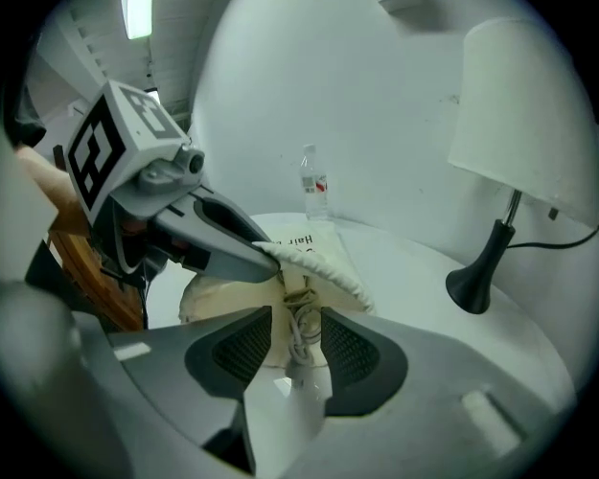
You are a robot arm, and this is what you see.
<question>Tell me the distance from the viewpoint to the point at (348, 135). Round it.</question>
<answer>12 inches</answer>
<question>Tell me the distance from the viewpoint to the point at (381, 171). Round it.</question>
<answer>12 inches</answer>
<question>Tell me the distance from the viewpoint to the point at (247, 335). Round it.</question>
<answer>3 inches</answer>
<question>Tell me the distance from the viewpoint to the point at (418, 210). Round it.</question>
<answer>11 inches</answer>
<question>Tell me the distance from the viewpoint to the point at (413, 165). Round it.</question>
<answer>9 inches</answer>
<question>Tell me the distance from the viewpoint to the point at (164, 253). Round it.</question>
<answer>3 inches</answer>
